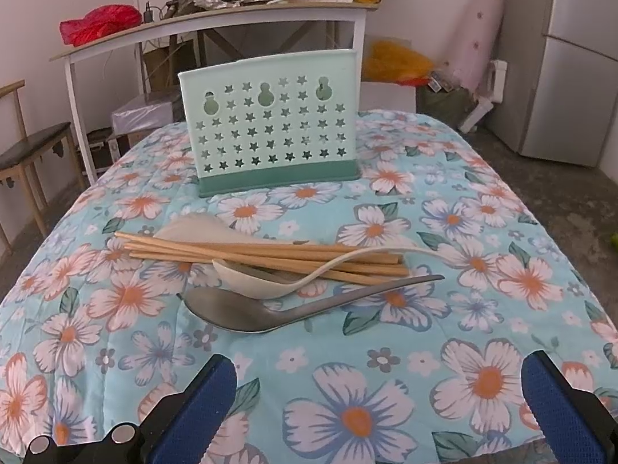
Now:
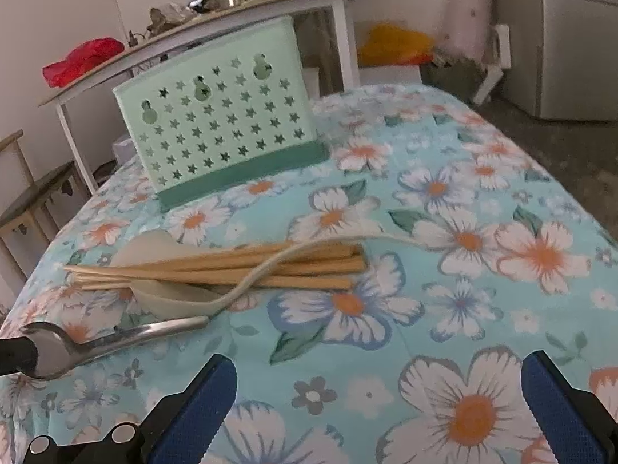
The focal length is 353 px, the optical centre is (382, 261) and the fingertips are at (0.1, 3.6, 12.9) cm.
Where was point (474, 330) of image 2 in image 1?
[485, 327]
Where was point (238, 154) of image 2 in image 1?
[284, 159]
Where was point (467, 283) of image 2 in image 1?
[478, 294]
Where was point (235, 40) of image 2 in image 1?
[305, 59]
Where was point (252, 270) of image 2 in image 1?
[322, 264]
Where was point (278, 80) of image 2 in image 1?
[335, 104]
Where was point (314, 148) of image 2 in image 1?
[351, 166]
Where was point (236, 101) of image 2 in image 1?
[294, 113]
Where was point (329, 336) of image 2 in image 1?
[385, 319]
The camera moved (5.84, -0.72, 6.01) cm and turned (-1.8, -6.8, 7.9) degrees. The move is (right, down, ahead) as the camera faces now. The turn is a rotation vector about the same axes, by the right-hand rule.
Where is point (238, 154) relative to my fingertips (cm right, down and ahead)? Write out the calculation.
Match in image 1: (284, 159)
Lens distortion: too large to triangulate
Estimated depth ~ 28.9 cm
Right of the camera ~ -13.0 cm
Down from the camera ~ -9.7 cm
Offset = (right, down, depth) - fingertips = (-13.0, -9.7, 28.9) - (0.1, 3.6, 12.9) = (-13.1, -13.3, 16.0) cm
Between the fingers? no
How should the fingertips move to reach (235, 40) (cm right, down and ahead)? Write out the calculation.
Match in image 1: (305, 59)
Lens distortion: too large to triangulate
Estimated depth ~ 22.8 cm
Right of the camera ~ -12.0 cm
Down from the camera ~ -18.1 cm
Offset = (right, down, depth) - fingertips = (-12.0, -18.1, 22.8) - (0.1, 3.6, 12.9) = (-12.1, -21.7, 9.9) cm
Between the fingers? no
